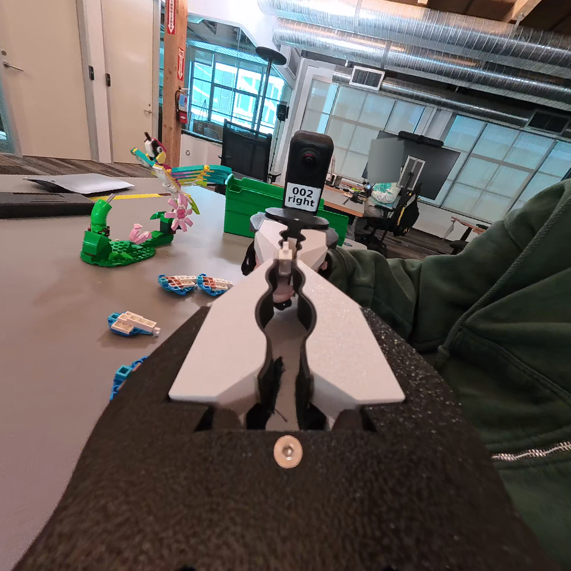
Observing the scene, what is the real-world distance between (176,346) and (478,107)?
6905mm

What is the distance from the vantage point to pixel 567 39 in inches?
120.75

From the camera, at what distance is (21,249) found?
29.2 centimetres

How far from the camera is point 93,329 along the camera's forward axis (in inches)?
8.66

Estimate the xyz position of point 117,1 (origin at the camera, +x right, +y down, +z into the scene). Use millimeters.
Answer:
(-2292, -3868, 3264)

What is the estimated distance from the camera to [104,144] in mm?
3723

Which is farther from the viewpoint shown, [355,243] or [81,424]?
[355,243]

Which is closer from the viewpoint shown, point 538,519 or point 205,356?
point 205,356

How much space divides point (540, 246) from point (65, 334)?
46.0 cm

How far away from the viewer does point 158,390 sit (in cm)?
6.5

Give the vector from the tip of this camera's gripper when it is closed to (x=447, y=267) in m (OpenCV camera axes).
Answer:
(0.233, -0.011, 0.193)

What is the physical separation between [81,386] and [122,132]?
524.1 cm

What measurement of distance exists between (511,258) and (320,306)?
326mm

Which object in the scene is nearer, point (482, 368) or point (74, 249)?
point (482, 368)

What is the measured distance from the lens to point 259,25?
159.58 inches

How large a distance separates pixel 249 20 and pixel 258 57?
1.043 metres

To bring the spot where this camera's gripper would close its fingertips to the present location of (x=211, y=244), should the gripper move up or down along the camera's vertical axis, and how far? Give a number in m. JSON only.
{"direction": "up", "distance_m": 0.063}

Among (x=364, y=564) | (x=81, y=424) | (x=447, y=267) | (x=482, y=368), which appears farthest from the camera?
(x=447, y=267)

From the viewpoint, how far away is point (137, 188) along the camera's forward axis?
2.151 ft

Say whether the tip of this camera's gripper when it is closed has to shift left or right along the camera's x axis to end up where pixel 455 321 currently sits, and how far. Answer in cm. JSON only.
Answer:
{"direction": "right", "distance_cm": 23.5}

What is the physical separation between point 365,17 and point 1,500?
5.397 meters

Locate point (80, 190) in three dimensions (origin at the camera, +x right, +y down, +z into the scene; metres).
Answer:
(-0.416, -0.193, 0.486)

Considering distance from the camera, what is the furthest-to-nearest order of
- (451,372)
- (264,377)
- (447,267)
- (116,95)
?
(116,95)
(447,267)
(451,372)
(264,377)

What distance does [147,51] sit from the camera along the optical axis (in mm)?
3866

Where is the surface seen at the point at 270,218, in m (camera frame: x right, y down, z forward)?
(-0.016, -0.072, 0.255)

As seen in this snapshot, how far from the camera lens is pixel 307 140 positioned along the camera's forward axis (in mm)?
239

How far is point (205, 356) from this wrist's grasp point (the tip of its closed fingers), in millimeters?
89
